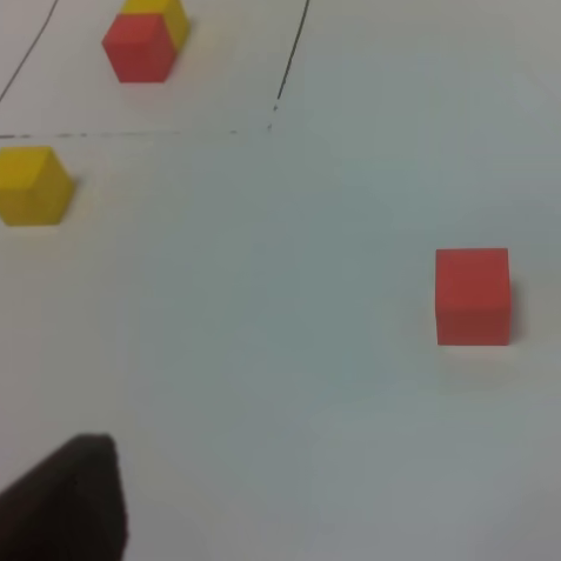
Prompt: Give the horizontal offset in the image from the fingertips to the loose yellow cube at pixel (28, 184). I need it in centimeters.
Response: 20.4cm left

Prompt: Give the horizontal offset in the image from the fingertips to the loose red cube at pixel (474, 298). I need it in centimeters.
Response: 7.5cm right

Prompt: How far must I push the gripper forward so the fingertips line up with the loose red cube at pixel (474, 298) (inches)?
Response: roughly 9.8in

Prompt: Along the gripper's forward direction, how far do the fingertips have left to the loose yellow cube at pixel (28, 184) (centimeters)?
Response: roughly 38.1cm

